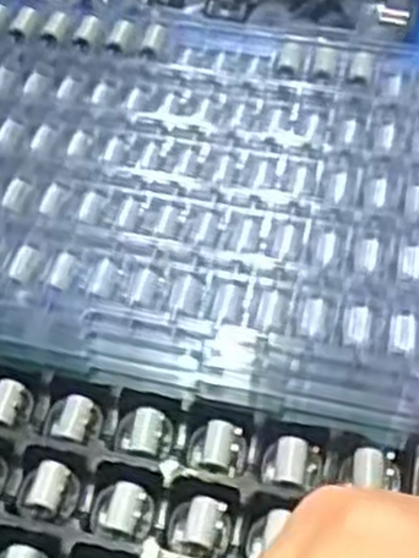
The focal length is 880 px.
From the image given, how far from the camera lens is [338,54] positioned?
0.509m

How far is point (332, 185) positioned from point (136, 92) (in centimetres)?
12.6

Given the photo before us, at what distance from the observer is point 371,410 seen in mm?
380

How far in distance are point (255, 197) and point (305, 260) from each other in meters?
0.045

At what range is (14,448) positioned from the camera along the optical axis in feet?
1.235

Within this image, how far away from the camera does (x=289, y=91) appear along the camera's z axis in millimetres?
488

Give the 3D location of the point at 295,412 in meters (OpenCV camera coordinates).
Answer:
(0.038, 0.059, 0.390)

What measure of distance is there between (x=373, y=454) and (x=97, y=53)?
0.896ft

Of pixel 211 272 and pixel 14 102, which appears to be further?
pixel 14 102

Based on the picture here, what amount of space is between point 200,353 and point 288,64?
7.72 inches

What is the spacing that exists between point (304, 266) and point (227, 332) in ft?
0.164

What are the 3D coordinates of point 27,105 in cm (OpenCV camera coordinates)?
(-9.8, -9.3, 47.0)

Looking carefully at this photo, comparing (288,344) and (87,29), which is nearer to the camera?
(288,344)

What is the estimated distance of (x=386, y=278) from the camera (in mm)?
407

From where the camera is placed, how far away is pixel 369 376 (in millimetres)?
375

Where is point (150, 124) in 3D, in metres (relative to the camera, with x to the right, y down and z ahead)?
(-0.032, -0.082, 0.471)

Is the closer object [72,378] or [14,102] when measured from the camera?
[72,378]

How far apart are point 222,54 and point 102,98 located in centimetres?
7.6

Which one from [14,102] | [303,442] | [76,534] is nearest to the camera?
[76,534]

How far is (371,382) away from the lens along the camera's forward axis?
14.78 inches

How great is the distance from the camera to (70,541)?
0.345 m

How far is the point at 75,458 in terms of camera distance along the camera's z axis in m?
0.372

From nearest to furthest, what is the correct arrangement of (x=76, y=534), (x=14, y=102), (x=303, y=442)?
(x=76, y=534)
(x=303, y=442)
(x=14, y=102)
